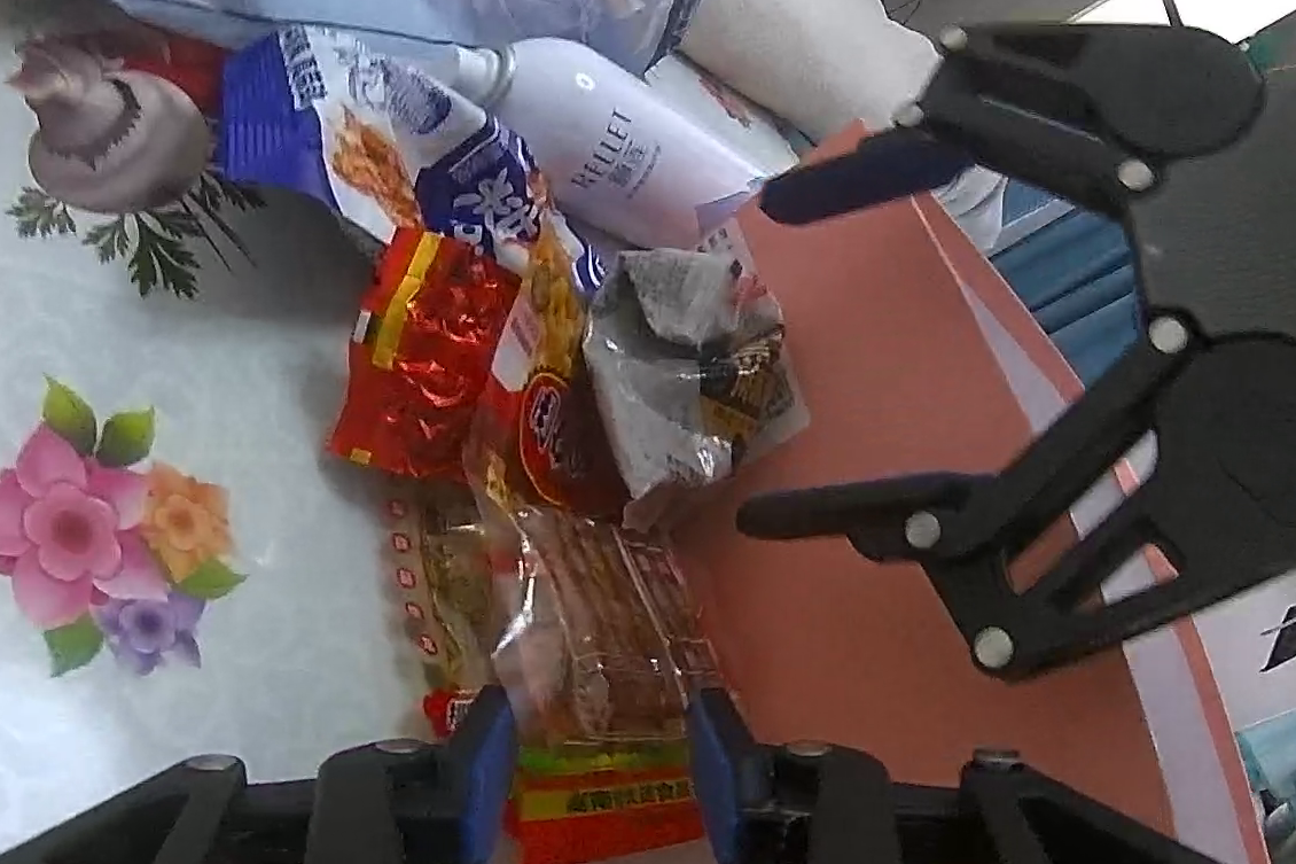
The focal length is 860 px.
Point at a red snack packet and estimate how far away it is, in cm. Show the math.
Position in the image: (432, 313)
Endpoints: (387, 469), (457, 241)
Apparent span = sqrt((457 - 387)^2 + (469 - 241)^2) = 239 px
True span: about 5.3 cm
Distance from the camera = focal length * true span / apparent span = 860 * 5.3 / 239 = 19.1 cm
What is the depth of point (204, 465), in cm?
16.3
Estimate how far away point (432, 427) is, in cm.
18.6
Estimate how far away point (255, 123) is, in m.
0.160
